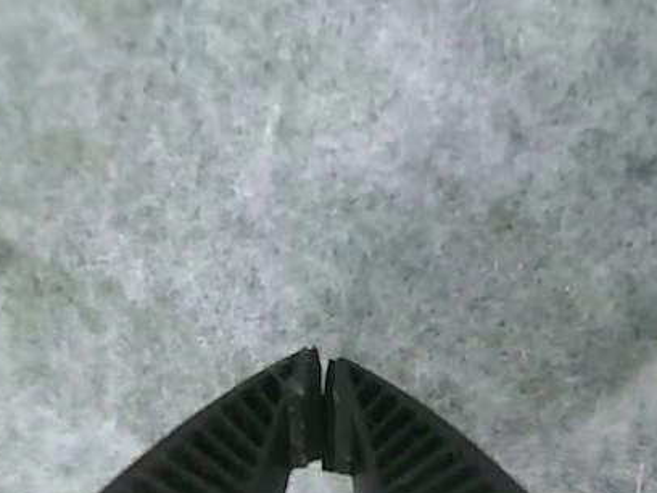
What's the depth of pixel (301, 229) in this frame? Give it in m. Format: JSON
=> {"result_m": 0.126}
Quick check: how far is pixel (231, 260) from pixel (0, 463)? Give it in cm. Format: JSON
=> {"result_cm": 5.8}
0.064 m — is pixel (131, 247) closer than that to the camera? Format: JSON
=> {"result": false}
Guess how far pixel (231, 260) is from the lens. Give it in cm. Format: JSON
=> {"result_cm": 12.8}
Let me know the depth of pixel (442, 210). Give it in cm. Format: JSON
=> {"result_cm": 12.4}
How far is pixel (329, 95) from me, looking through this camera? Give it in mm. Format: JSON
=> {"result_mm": 121}
